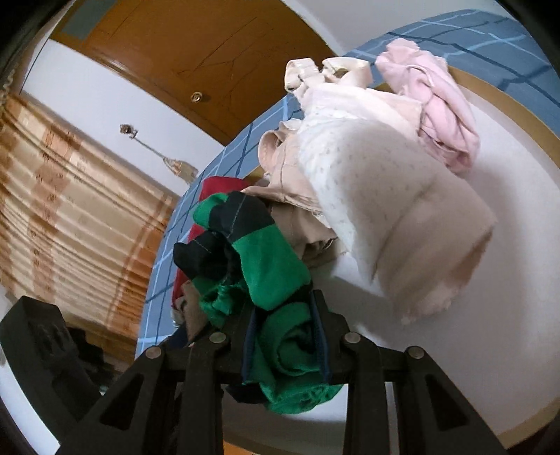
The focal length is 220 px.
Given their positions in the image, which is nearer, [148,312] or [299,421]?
[299,421]

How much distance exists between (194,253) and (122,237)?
1.392m

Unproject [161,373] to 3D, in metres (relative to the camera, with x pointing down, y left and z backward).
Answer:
(0.045, 0.041, -0.054)

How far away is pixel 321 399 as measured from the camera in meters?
0.083

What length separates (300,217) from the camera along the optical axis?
0.437 feet

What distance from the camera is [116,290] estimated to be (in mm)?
1309

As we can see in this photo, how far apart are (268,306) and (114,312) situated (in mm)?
2123

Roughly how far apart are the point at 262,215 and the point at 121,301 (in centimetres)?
192.6

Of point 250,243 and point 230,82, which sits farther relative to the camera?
point 230,82

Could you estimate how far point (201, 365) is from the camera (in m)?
0.058

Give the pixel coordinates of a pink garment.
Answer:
(441, 116)

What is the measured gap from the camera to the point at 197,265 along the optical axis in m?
0.100

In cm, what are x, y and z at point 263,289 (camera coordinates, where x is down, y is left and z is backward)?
(2.1, 0.7, -8.8)

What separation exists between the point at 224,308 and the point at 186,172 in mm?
1198

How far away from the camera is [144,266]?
1.274 m

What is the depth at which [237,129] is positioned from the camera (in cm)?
104.6

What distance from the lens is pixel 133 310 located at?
4.868 ft

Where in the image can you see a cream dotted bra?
(378, 196)

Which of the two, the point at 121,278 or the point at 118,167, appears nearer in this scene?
the point at 118,167
